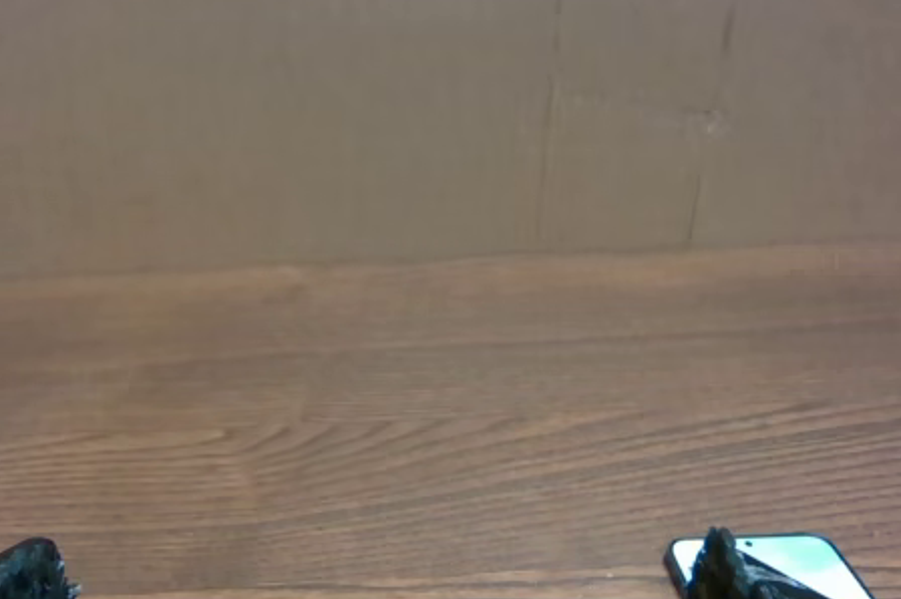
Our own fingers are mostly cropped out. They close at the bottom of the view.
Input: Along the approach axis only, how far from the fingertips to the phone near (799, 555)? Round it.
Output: 15 centimeters
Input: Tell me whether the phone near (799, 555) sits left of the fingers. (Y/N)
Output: N
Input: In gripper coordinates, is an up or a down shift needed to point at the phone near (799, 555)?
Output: down
